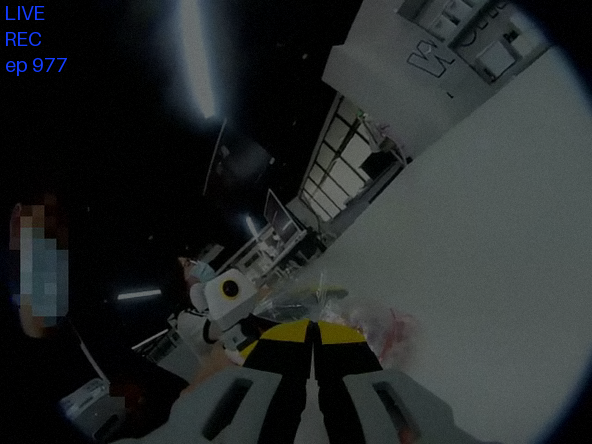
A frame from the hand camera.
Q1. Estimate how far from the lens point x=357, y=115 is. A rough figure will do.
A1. ~11 feet

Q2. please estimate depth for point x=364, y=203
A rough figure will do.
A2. ~8 feet

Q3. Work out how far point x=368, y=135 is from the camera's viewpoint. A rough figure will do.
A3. ~8 feet

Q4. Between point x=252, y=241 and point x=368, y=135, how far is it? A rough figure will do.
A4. ~15 feet

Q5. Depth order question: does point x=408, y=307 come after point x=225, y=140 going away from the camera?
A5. No

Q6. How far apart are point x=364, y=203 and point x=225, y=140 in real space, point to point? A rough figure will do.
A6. ~7 feet

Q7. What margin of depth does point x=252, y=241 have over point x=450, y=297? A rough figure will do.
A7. ~19 feet

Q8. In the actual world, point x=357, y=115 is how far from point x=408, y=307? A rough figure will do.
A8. ~13 feet

